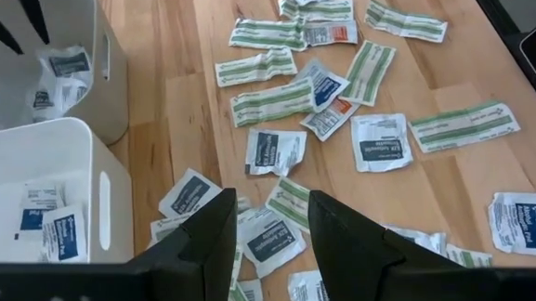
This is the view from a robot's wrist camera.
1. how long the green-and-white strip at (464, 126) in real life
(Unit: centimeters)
9
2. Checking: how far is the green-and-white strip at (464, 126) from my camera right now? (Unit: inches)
11
